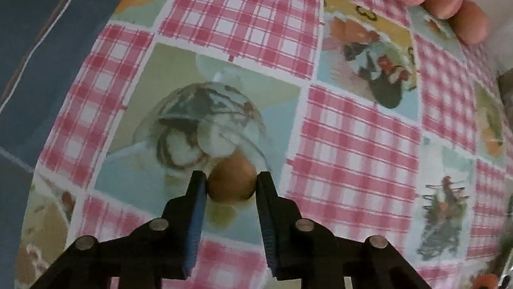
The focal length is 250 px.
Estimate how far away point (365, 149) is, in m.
0.167
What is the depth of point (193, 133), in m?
0.159
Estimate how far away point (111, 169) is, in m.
0.145
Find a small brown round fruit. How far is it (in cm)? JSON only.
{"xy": [231, 180], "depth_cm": 11.0}
